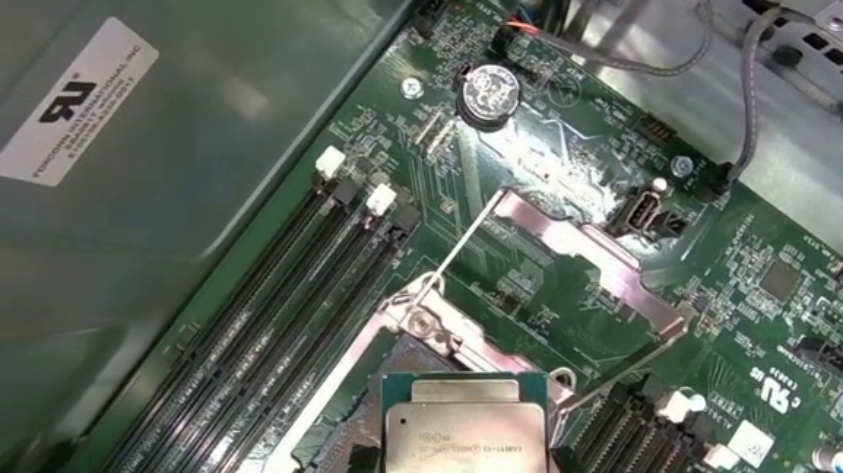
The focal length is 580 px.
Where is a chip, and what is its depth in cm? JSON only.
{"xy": [780, 281], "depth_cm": 20.5}
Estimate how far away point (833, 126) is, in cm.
22.6
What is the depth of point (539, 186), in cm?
20.4
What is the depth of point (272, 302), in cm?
19.3
